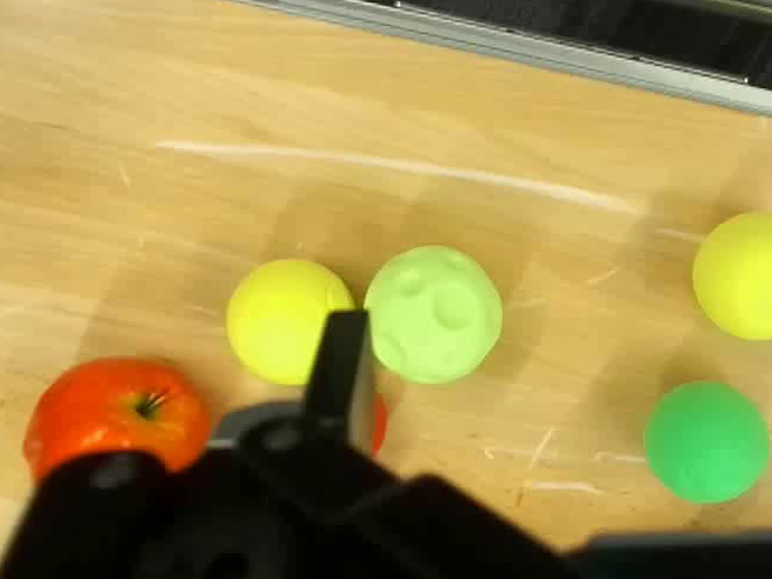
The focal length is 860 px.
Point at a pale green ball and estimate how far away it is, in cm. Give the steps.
Pixel: (434, 313)
Edges: (421, 246), (449, 383)
Apparent size = sqrt((449 - 421)^2 + (383 - 246)^2) = 140 px
Physical size ≈ 6.5 cm
Distance from the camera = focal length * physical size / apparent size = 860 * 6.5 / 140 = 39.9 cm
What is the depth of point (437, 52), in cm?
41.2
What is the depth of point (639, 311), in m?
0.430
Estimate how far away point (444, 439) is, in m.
0.454
